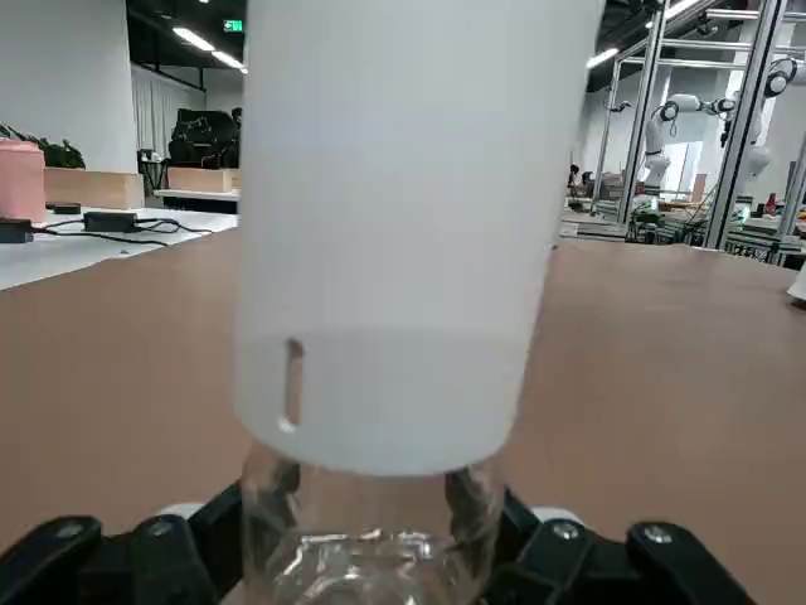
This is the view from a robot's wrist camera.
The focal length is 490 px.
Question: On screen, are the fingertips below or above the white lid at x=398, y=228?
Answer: Below.

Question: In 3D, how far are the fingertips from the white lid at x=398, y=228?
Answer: About 9.8 cm.

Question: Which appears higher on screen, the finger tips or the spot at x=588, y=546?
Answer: The finger tips.

